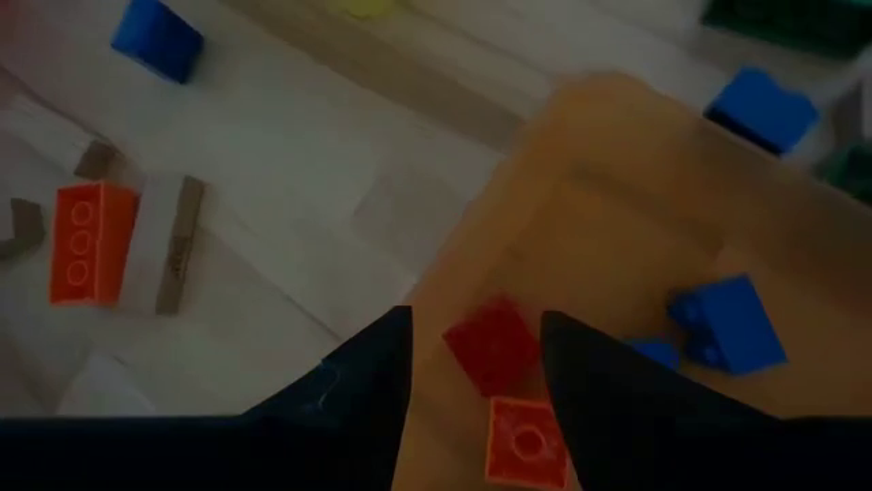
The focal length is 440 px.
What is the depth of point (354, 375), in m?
0.070
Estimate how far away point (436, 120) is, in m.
0.225
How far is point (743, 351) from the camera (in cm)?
15.3
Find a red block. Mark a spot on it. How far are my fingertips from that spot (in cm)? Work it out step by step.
Where the fingertips would meet: at (482, 322), depth ≈ 10.9 cm
Red block: at (492, 340), depth ≈ 18.3 cm
Ahead = object depth − fingertip depth = 18.3 − 10.9 = 7.4 cm
Right of the fingertips ≈ 1.1 cm
Down from the fingertips ≈ 2.0 cm
Straight-line distance = √(ahead² + right² + down²) = √(7.4² + 1.1² + 2.0²) = 7.7 cm
